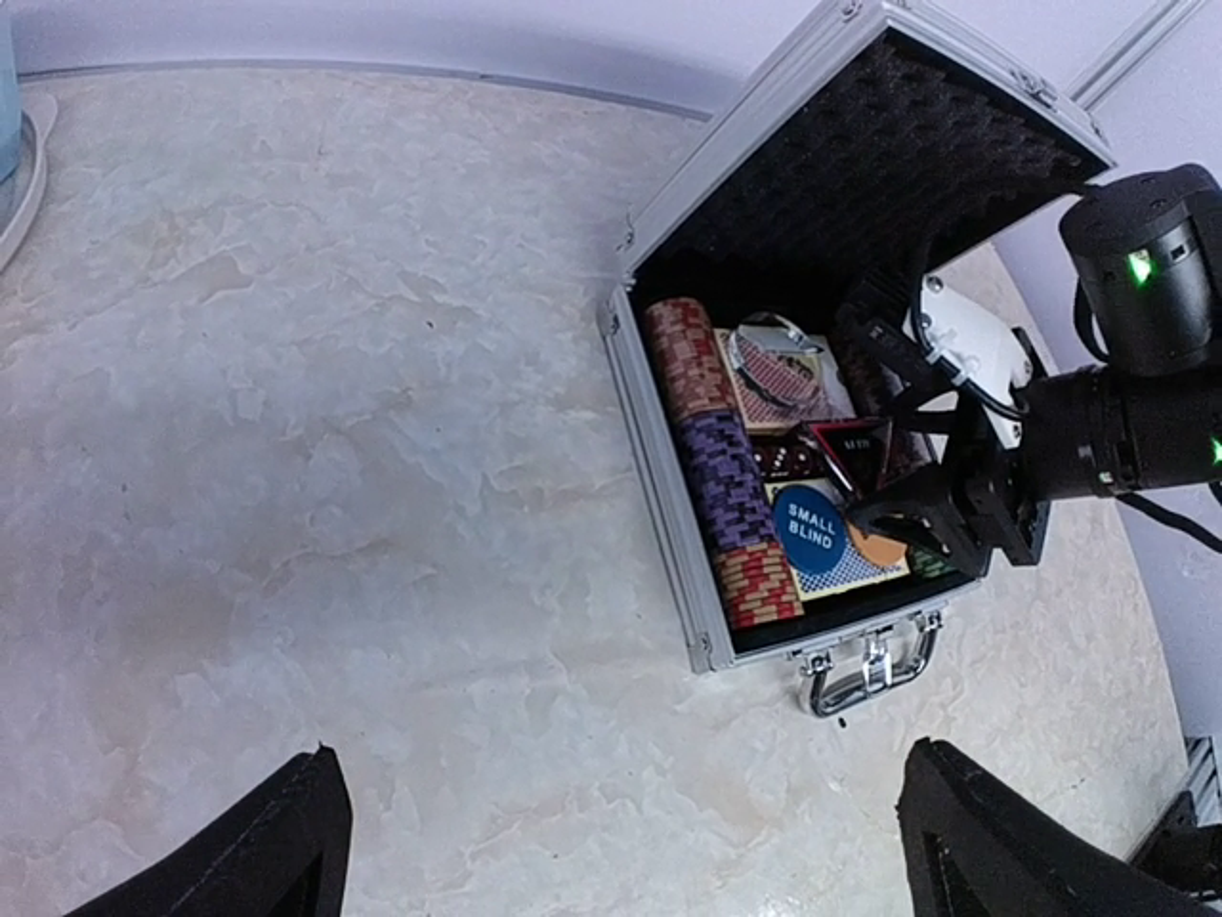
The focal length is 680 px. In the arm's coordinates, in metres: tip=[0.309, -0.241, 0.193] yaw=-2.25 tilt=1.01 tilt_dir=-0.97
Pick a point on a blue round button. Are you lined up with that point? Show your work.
Blue round button: pixel (812, 533)
Spot straight below the gripper: (428, 785)
Gap right in the picture: about 0.180 m
Gap up in the picture: about 0.124 m
Picture right, in the arm's axes = (cos(yaw), sin(yaw)) = (cos(-2.25), sin(-2.25)) = (-0.628, -0.778)
Picture up, in the arm's axes = (-sin(yaw), cos(yaw)) = (0.778, -0.628)
Move = gap right * picture right + gap up * picture up = 0.180 * (-0.628, -0.778) + 0.124 * (0.778, -0.628) = (-0.017, -0.218) m
New position = tip + move = (0.309, -0.241) + (-0.017, -0.218) = (0.292, -0.459) m
Length of the move = sqrt((-0.017)^2 + (-0.218)^2) = 0.219 m
Lined up (within 0.02 m)? 0.219 >= 0.02, so no
